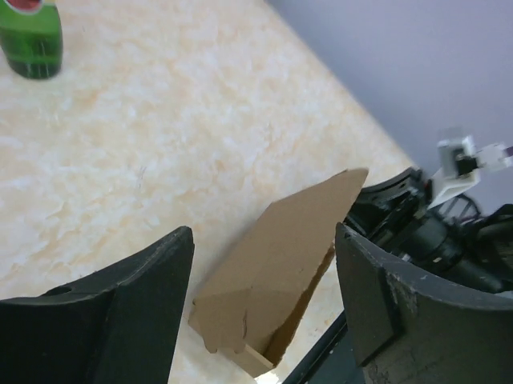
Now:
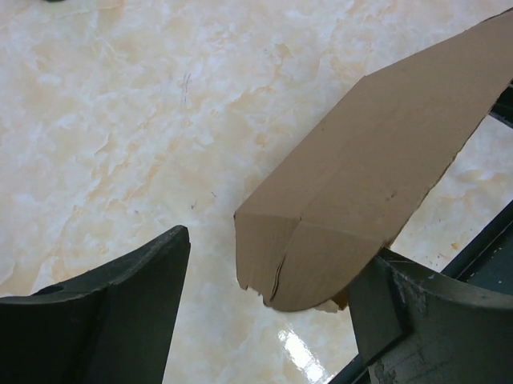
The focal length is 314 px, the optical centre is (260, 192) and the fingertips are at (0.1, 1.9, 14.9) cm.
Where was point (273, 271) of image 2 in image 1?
[239, 323]
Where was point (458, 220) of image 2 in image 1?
[328, 304]
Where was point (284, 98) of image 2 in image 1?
[218, 200]
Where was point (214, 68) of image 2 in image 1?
[166, 166]
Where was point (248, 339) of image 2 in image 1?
out of view
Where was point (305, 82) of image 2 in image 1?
[233, 191]
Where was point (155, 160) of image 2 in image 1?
[107, 232]
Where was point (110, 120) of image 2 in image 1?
[67, 190]
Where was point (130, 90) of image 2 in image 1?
[91, 168]
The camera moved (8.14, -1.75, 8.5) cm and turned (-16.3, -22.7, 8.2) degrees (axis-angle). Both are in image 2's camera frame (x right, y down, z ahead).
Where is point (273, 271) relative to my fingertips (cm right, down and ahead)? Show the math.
In image 1: (239, 323)
Lens distortion: small
With the camera's turn undone = (239, 323) rotated by (16.3, 22.7, -8.2) degrees = (377, 224)
Disparity in x = 377 - 273 = 104 px
Pixels from centre = 377 - 260 = 117 px
Depth = (focal length * move right - pixels from centre * move ahead) / disparity = (314 * 8.14 - 117 * 8.5) / 104 = (2555.96 - 994.5) / 104 = 1561.46 / 104 = 15.0 cm
Right of the camera = (x - centre x) * depth / focal length = (273 - 260) * 15.0 / 314 = 0.6 cm
Down from the camera = (y - centre y) * depth / focal length = (271 - 192) * 15.0 / 314 = 3.8 cm
From the fingertips = (right, down, depth) - fingertips = (0.6, 3.8, 15.0) - (0.1, 1.9, 14.9) = (0.5, 1.9, 0.1) cm
Between the fingers? maybe
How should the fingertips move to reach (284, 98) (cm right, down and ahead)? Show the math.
In image 1: (218, 200)
Lens distortion: small
With the camera's turn undone = (218, 200) rotated by (16.3, 22.7, -8.2) degrees = (341, 104)
Disparity in x = 341 - 284 = 57 px
Pixels from centre = 341 - 260 = 81 px
Depth = (focal length * move right - pixels from centre * move ahead) / disparity = (314 * 8.14 - 81 * 8.5) / 57 = (2555.96 - 688.5) / 57 = 1867.46 / 57 = 32.8 cm
Right of the camera = (x - centre x) * depth / focal length = (284 - 260) * 32.8 / 314 = 2.5 cm
Down from the camera = (y - centre y) * depth / focal length = (98 - 192) * 32.8 / 314 = -9.8 cm
From the fingertips = (right, down, depth) - fingertips = (2.5, -9.8, 32.8) - (0.1, 1.9, 14.9) = (2.4, -11.7, 17.9) cm
Between the fingers? no
